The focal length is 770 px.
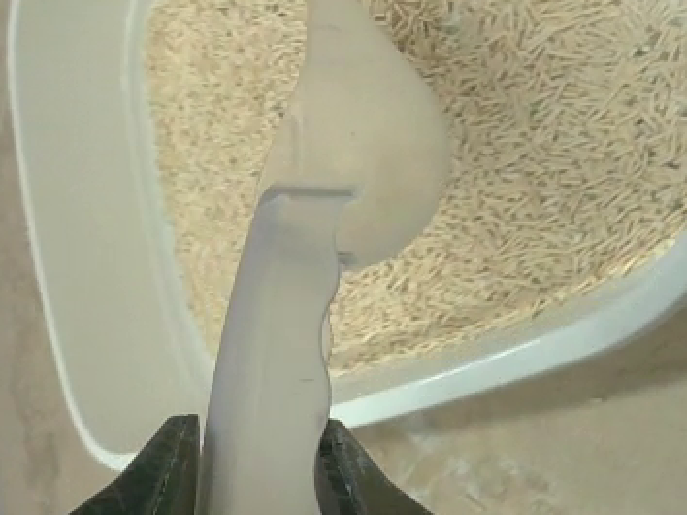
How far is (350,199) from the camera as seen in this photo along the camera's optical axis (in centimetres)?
17.1

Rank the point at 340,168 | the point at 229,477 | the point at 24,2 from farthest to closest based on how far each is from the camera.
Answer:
the point at 24,2 > the point at 340,168 > the point at 229,477

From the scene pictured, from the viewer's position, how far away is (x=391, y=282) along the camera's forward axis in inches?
12.41

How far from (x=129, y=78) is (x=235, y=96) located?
4.02 inches

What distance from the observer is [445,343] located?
29.6 cm

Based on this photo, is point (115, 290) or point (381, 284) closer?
point (381, 284)

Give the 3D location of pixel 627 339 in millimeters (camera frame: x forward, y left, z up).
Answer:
(168, -60, -18)

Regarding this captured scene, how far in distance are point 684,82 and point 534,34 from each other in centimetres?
5.4

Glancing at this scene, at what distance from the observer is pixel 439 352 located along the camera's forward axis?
0.979ft

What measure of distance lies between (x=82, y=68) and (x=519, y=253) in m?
0.288

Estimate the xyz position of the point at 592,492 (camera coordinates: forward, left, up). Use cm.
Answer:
(26.1, -8.5, -8.0)

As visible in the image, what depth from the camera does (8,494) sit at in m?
0.683

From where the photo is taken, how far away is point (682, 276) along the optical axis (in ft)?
0.524

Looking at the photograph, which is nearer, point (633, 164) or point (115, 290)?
point (633, 164)

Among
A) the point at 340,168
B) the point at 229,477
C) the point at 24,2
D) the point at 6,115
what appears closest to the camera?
the point at 229,477

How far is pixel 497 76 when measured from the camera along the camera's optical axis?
28.0 centimetres

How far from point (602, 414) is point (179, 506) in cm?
19.5

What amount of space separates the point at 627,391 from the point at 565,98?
0.319 feet

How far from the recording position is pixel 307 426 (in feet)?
0.430

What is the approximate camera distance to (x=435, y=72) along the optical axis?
297 millimetres

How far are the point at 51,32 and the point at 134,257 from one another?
0.132 m

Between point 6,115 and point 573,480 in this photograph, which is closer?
point 573,480

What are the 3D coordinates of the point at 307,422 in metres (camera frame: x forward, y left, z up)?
(0.132, 0.006, -0.029)
